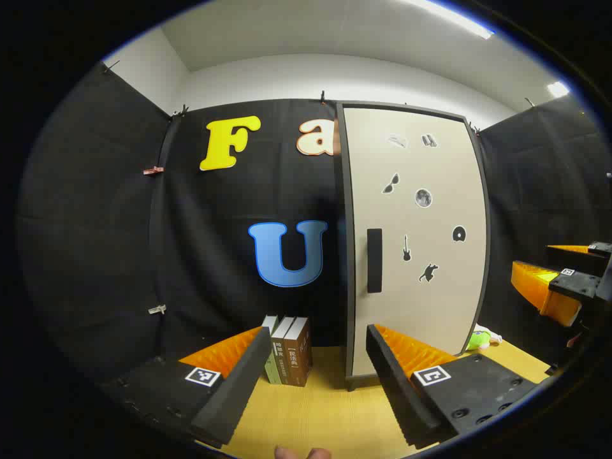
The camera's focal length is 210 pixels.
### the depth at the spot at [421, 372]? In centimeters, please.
Somewhere near 6.1 centimeters.

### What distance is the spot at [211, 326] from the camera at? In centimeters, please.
That's 81.2 centimeters.

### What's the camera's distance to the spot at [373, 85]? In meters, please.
Close to 0.892 meters.

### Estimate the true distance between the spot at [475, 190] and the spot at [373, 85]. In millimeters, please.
Roughly 1016 millimeters in a straight line.

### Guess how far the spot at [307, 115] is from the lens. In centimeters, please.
Roughly 89.2 centimeters.

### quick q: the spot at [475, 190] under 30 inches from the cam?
Yes.

